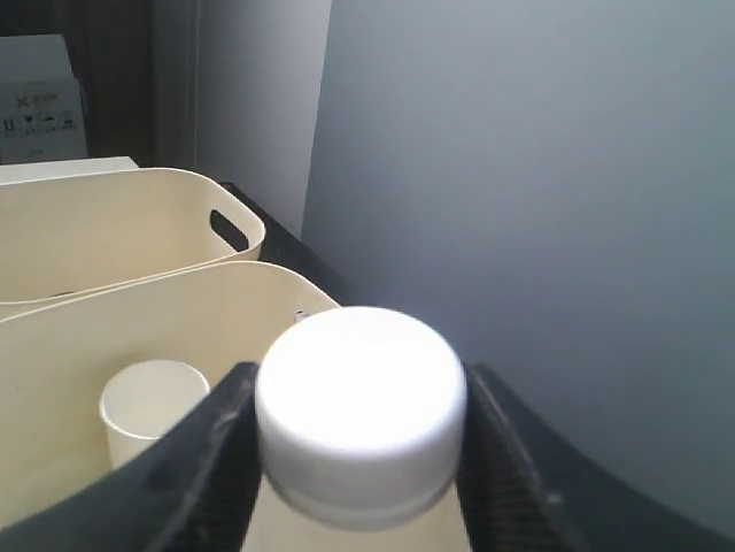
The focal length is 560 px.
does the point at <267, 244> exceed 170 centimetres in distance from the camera No
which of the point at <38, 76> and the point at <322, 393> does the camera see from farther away point at <38, 76>
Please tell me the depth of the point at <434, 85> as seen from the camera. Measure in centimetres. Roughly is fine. 82
